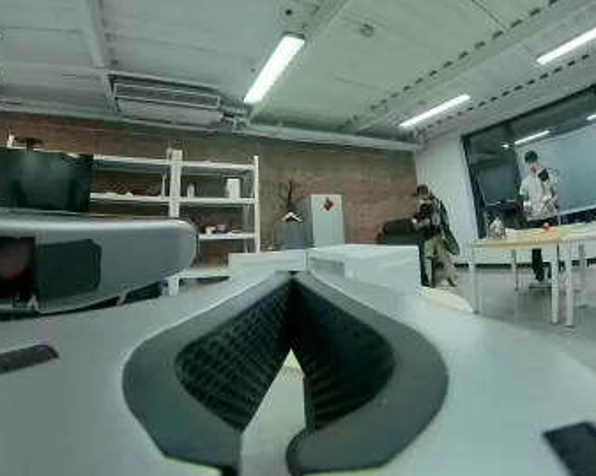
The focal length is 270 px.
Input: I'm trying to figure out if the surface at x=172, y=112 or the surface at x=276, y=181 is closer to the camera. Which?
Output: surface at x=172, y=112
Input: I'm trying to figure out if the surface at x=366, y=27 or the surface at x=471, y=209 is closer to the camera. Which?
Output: surface at x=366, y=27
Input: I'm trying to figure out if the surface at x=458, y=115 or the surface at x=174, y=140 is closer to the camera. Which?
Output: surface at x=174, y=140
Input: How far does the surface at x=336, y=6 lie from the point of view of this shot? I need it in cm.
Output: 141
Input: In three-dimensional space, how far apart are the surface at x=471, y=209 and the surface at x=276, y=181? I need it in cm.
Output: 369
